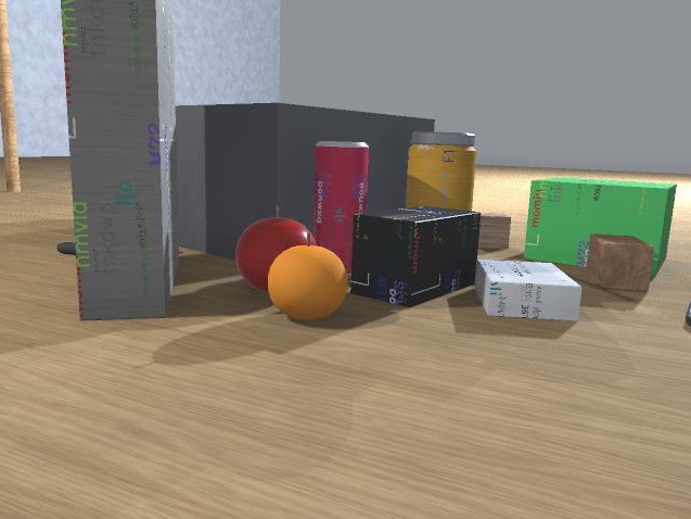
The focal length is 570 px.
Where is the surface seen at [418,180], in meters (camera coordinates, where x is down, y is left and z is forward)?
(-0.093, -0.086, 0.673)

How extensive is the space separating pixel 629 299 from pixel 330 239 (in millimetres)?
286

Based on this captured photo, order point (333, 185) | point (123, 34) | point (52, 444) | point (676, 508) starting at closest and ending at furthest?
1. point (676, 508)
2. point (52, 444)
3. point (123, 34)
4. point (333, 185)

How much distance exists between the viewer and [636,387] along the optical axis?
32.8cm

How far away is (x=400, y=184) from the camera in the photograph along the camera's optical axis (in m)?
0.753

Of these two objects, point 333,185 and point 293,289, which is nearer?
point 293,289

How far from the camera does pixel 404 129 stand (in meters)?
0.740

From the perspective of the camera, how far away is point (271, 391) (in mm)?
306

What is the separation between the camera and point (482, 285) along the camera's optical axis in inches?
19.60

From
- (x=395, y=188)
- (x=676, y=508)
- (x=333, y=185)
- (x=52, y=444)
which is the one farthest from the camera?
(x=395, y=188)

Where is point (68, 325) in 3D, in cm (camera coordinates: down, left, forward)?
(4.6, 19.5, 40.1)

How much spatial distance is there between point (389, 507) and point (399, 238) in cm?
28.3

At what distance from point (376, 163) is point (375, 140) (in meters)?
0.028

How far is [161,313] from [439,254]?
237mm

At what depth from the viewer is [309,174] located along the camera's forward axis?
61.7 cm

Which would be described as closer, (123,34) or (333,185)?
(123,34)

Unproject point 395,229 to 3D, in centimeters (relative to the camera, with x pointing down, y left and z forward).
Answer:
(-2.5, -4.1, 47.2)

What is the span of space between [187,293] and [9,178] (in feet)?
3.421

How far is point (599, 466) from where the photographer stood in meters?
0.243

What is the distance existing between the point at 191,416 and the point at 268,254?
20.9cm

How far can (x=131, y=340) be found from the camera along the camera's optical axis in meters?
0.375

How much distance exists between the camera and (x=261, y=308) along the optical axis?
1.497ft
